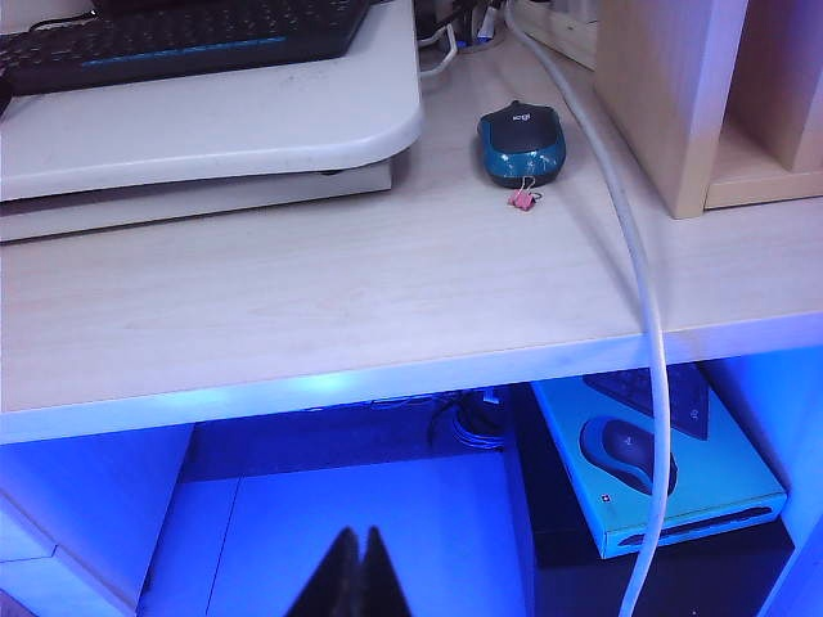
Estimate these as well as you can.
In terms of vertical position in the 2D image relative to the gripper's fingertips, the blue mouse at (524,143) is further up.
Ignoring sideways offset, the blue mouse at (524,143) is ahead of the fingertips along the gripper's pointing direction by 320 millimeters.
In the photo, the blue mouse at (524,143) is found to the right of the gripper.
